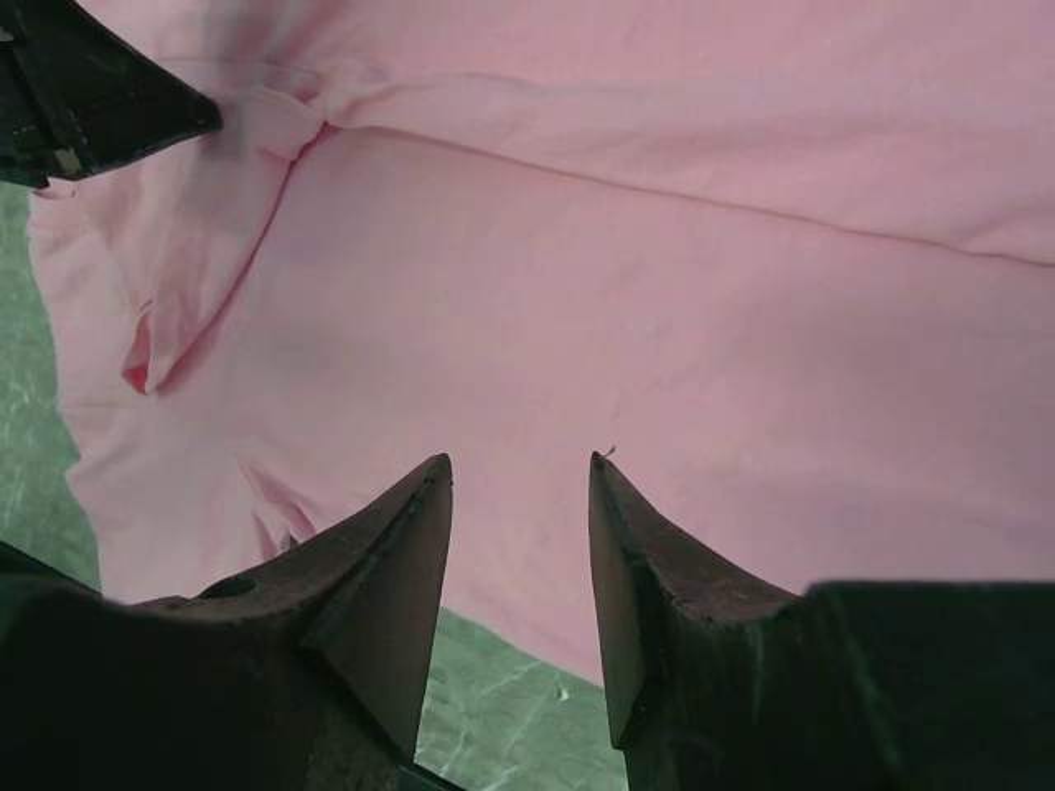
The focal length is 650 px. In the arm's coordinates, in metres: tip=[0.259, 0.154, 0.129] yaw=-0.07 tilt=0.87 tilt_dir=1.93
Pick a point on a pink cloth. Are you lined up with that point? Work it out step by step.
Pink cloth: pixel (734, 243)
Spot straight below the gripper: (663, 410)
Gap right in the picture ≈ 0.026 m
Gap up in the picture ≈ 0.064 m
Picture right, in the arm's axes = (cos(yaw), sin(yaw)) = (cos(-0.07), sin(-0.07)) = (0.998, -0.070)
Picture up, in the arm's axes = (-sin(yaw), cos(yaw)) = (0.070, 0.998)
Move = gap right × picture right + gap up × picture up = 0.026 × (0.998, -0.070) + 0.064 × (0.070, 0.998) = (0.030, 0.062) m
Goal = tip + move = (0.259, 0.154) + (0.030, 0.062) = (0.289, 0.216) m
Distance to move = √(0.030² + 0.062²) = 0.069 m
Lined up (within 0.02 m)? 0.069 ≥ 0.02, so no
